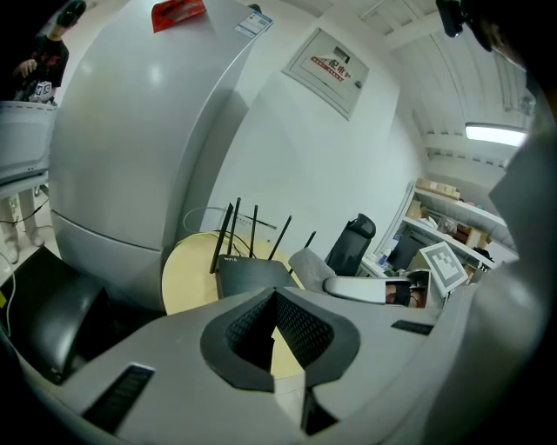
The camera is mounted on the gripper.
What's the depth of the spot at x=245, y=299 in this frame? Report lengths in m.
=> Approximately 0.083 meters
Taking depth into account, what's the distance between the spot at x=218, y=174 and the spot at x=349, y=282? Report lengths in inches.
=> Approximately 26.2 inches
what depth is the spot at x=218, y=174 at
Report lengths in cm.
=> Approximately 59.8 centimeters
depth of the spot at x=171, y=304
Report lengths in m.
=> Approximately 0.209 meters
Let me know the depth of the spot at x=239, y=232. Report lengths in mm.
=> Approximately 712 millimeters
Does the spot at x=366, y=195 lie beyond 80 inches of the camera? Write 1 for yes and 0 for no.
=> 0
